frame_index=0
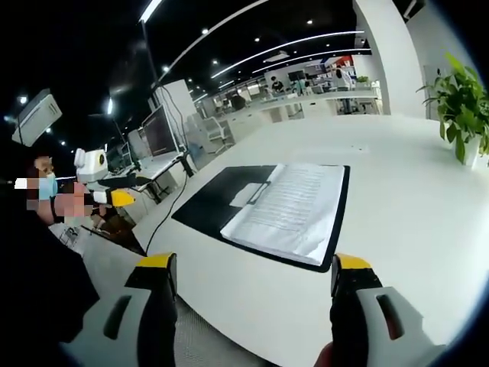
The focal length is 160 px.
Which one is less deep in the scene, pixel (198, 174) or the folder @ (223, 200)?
The folder @ (223, 200)

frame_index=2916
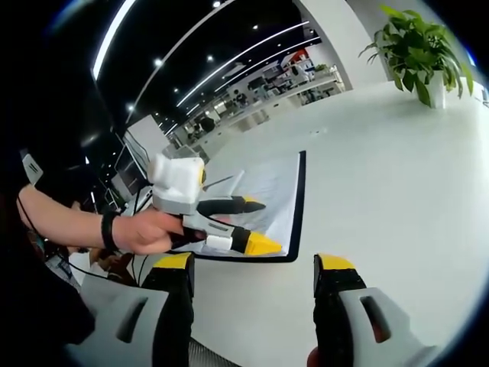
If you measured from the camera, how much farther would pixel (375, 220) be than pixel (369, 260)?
31mm

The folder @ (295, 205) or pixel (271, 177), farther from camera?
Pixel (271, 177)

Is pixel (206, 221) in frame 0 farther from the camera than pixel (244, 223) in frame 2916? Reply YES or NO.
YES

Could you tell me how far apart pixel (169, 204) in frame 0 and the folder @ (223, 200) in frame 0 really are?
265mm

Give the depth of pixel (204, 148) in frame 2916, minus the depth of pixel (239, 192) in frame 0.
2568mm

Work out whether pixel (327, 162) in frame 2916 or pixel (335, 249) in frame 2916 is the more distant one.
Pixel (327, 162) in frame 2916

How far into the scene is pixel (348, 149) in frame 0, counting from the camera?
472mm

